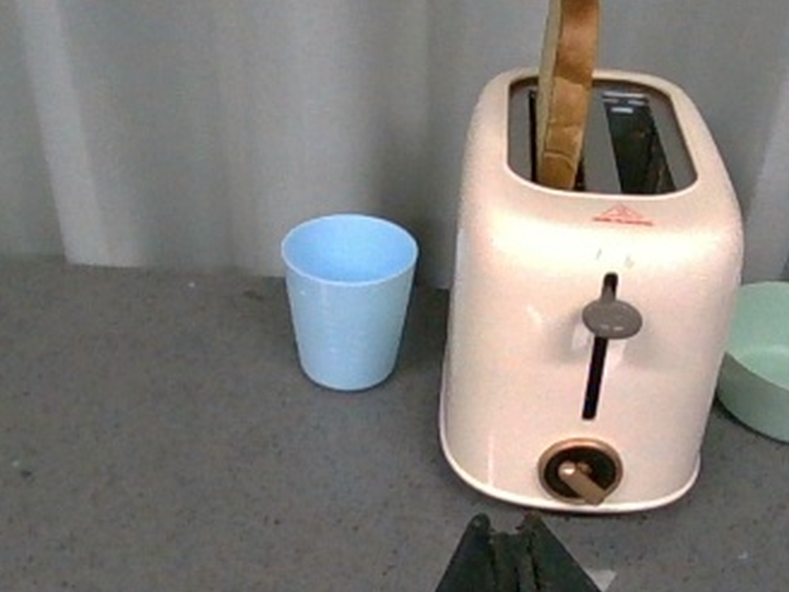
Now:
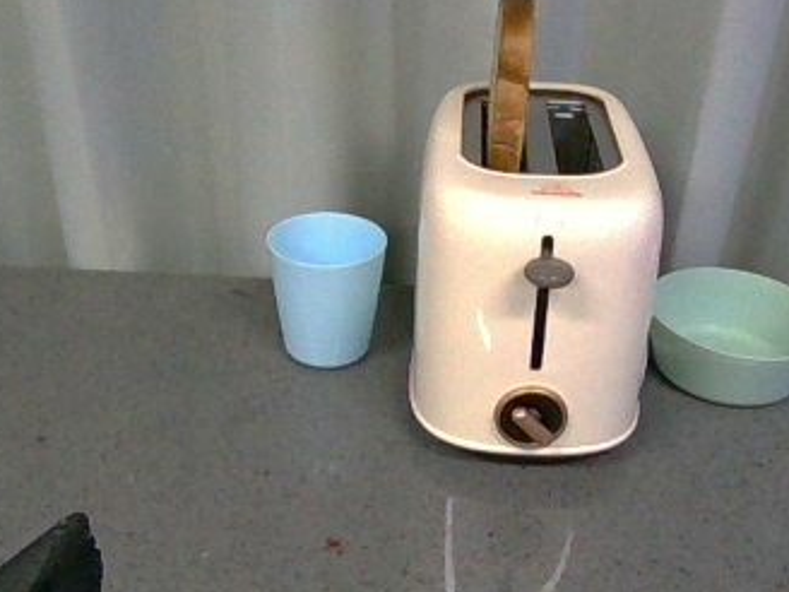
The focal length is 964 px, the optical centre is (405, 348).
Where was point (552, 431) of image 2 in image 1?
[603, 487]
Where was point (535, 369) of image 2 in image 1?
[587, 419]
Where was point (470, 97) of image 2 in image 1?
[516, 87]
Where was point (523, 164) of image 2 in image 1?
[579, 176]
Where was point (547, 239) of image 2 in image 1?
[610, 277]
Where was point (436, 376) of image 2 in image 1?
[473, 420]
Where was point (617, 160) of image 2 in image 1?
[689, 174]
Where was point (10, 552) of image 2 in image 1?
out of view
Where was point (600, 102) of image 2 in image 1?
[666, 97]
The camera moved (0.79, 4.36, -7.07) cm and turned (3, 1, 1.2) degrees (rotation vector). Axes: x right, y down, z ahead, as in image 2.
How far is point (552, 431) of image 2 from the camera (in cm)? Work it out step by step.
Same point in image 1: (603, 487)
Lens distortion: small
With the camera's turn undone = (603, 487) rotated by (-3, -1, -1.2) degrees = (591, 534)
Parallax in y = 534 - 431 = 103 px
Pixels from centre = 534 - 348 = 186 px
Depth = (focal length · move down - pixels from centre · move ahead) / parallax = (964 · 4.36 - 186 · (-7.07)) / 103 = (4203.04 - (-1315.02)) / 103 = 5518.06 / 103 = 53.6 cm
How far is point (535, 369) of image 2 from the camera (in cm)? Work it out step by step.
Same point in image 1: (587, 419)
Lens distortion: small
With the camera's turn undone = (587, 419) rotated by (-3, -1, -1.2) degrees = (572, 466)
Parallax in y = 466 - 369 = 97 px
Pixels from centre = 466 - 348 = 118 px
Depth = (focal length · move down - pixels from centre · move ahead) / parallax = (964 · 4.36 - 118 · (-7.07)) / 97 = (4203.04 - (-834.26)) / 97 = 5037.3 / 97 = 51.9 cm
